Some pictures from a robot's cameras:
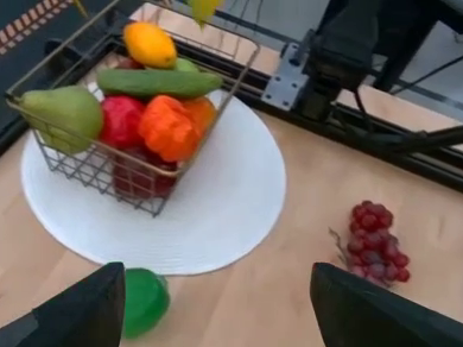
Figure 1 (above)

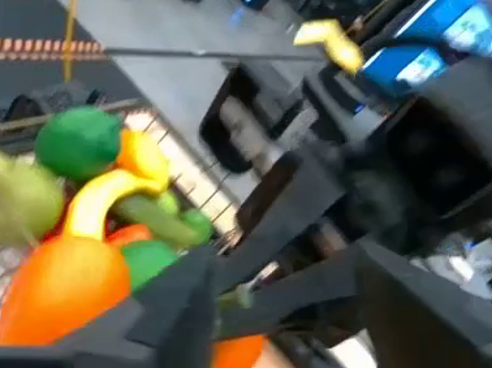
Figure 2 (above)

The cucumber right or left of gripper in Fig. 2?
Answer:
Left.
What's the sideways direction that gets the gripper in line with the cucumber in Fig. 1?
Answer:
Left.
